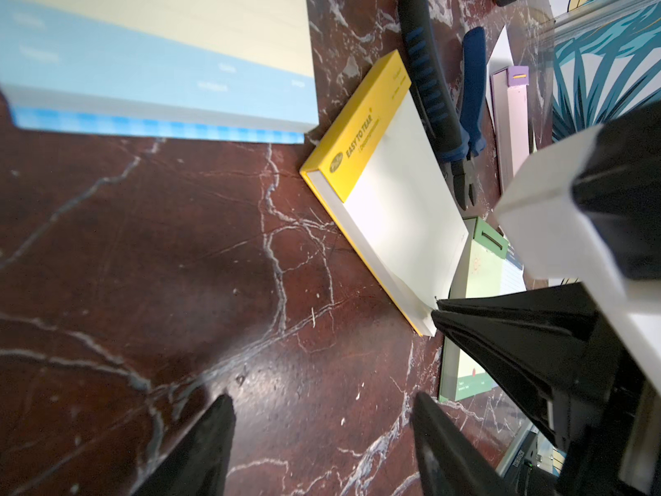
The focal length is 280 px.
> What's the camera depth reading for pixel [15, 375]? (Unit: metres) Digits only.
0.067
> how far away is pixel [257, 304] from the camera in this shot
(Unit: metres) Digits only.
0.114
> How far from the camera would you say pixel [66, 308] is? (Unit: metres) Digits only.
0.073
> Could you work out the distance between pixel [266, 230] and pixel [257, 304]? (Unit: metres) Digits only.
0.029
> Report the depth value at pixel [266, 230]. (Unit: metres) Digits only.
0.117
